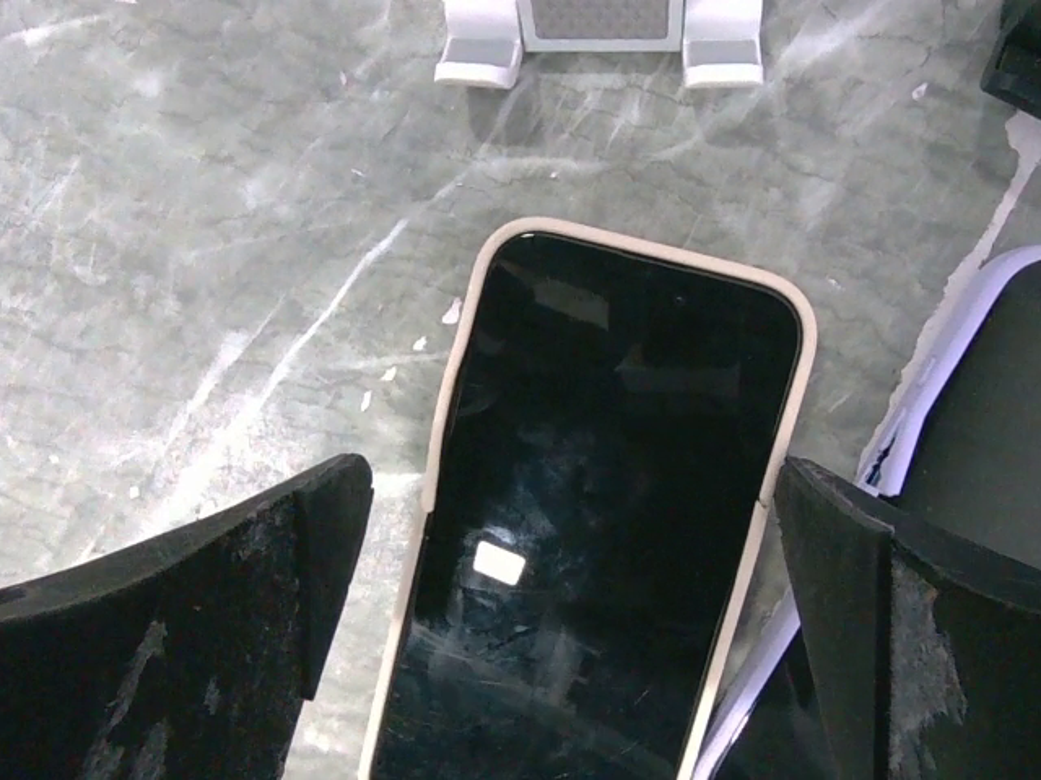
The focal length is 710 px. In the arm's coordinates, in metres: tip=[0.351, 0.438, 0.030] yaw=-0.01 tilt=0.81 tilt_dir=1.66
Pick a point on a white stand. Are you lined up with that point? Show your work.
White stand: at (482, 56)
Spot straight below the gripper: (579, 464)
Gap right in the image ~ -0.019 m
Gap up in the image ~ 0.088 m
Image right, in the arm's axes = (cos(yaw), sin(yaw)) = (cos(-0.01), sin(-0.01)) = (1.000, -0.010)
Image up, in the arm's axes = (-sin(yaw), cos(yaw)) = (0.010, 1.000)
Move = gap right * image right + gap up * image up = -0.019 * (1.000, -0.010) + 0.088 * (0.010, 1.000) = (-0.018, 0.088) m
Target = tip + move = (0.351, 0.438) + (-0.018, 0.088) = (0.333, 0.526) m
Distance to move = sqrt((-0.018)**2 + 0.088**2) = 0.090 m
Lined up (within 0.02 m)? 0.090 >= 0.02, so no
